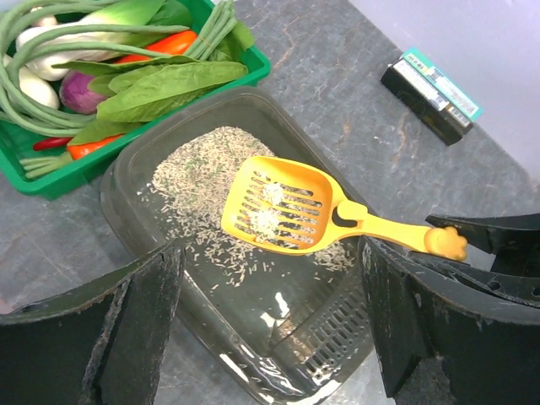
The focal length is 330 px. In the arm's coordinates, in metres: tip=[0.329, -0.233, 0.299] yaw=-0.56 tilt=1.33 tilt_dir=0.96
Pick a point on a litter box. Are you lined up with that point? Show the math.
Litter box: at (293, 358)
Spot straight below the gripper: (223, 321)
Error right in the picture ≈ 0.068 m
Error up in the picture ≈ -0.042 m
Picture right, in the arm's axes = (cos(yaw), sin(yaw)) = (cos(-0.56), sin(-0.56)) = (0.847, -0.531)
Picture up, in the arm's axes = (-sin(yaw), cos(yaw)) = (0.531, 0.847)
Move = error right · picture right + error up · picture up = 0.068 · (0.847, -0.531) + (-0.042) · (0.531, 0.847) = (0.035, -0.072) m
Target = tip + move = (0.329, -0.233) + (0.035, -0.072) = (0.364, -0.305) m
Length of the move = √(0.035² + (-0.072)²) = 0.080 m
Lined up (within 0.02 m)? 0.080 ≥ 0.02, so no
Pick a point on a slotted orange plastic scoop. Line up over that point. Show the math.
Slotted orange plastic scoop: at (282, 202)
Spot straight below the gripper: (223, 321)
Error right in the picture ≈ 0.047 m
Error up in the picture ≈ 0.108 m
Picture right, in the arm's axes = (cos(yaw), sin(yaw)) = (cos(-0.56), sin(-0.56)) = (0.847, -0.531)
Picture up, in the arm's axes = (-sin(yaw), cos(yaw)) = (0.531, 0.847)
Move = error right · picture right + error up · picture up = 0.047 · (0.847, -0.531) + 0.108 · (0.531, 0.847) = (0.097, 0.067) m
Target = tip + move = (0.329, -0.233) + (0.097, 0.067) = (0.426, -0.166) m
Length of the move = √(0.097² + 0.067²) = 0.118 m
Lined up to begin with (within 0.02 m)? 0.118 ≥ 0.02, so no
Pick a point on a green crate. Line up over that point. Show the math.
Green crate: at (18, 141)
Spot straight below the gripper: (223, 321)
Error right in the picture ≈ -0.268 m
Error up in the picture ≈ 0.200 m
Picture right, in the arm's axes = (cos(yaw), sin(yaw)) = (cos(-0.56), sin(-0.56)) = (0.847, -0.531)
Picture up, in the arm's axes = (-sin(yaw), cos(yaw)) = (0.531, 0.847)
Move = error right · picture right + error up · picture up = -0.268 · (0.847, -0.531) + 0.200 · (0.531, 0.847) = (-0.121, 0.312) m
Target = tip + move = (0.329, -0.233) + (-0.121, 0.312) = (0.208, 0.079) m
Length of the move = √((-0.121)² + 0.312²) = 0.335 m
Lined up to begin with (within 0.02 m)? 0.335 ≥ 0.02, so no
